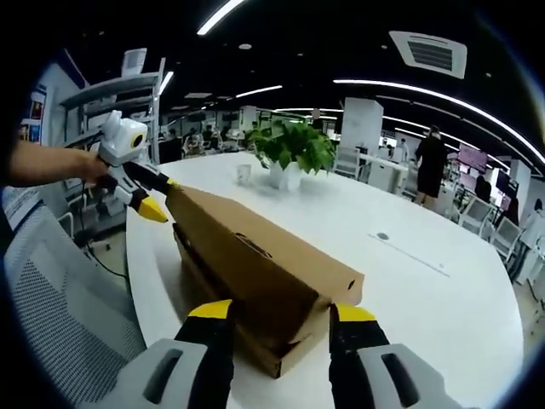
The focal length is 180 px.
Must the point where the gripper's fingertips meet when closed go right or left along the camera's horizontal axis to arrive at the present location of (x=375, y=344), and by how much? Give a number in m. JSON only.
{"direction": "right", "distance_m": 0.030}

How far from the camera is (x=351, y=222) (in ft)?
1.771

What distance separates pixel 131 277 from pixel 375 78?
15.205 feet

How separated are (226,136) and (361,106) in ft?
15.071

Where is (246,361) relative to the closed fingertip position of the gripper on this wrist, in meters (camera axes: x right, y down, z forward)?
(-0.054, 0.127, 0.046)

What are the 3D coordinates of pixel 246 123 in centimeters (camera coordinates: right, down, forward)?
(-120.4, -339.7, 577.7)

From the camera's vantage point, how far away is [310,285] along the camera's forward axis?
94 mm

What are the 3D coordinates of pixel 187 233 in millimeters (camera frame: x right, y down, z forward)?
(-107, 18, 190)

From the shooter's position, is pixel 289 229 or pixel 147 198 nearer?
pixel 147 198

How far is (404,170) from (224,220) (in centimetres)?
328.8

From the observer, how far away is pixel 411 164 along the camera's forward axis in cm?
227.1

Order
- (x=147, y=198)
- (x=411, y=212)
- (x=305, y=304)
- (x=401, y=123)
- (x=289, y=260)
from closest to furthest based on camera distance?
(x=305, y=304) < (x=289, y=260) < (x=147, y=198) < (x=411, y=212) < (x=401, y=123)

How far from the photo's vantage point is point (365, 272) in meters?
0.342

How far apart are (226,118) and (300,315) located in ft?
22.829

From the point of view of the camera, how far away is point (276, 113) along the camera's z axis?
18.598 feet

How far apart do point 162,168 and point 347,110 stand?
5542 mm

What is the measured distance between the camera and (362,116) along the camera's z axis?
14.634 feet

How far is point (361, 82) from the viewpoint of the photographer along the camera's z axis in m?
2.940

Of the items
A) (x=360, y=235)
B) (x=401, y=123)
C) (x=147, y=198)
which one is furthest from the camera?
(x=401, y=123)

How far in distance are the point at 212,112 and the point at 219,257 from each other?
273.89 inches

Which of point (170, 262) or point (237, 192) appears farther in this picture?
point (237, 192)

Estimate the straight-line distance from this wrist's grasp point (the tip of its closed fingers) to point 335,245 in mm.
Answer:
321

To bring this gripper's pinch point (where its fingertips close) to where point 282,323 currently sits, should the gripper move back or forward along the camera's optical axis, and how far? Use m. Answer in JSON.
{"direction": "back", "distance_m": 0.032}

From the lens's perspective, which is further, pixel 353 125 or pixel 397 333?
pixel 353 125

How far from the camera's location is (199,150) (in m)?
5.163

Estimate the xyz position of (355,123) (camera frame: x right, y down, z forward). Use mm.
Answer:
(2321, -2905, 4651)

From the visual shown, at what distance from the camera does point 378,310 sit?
251 mm
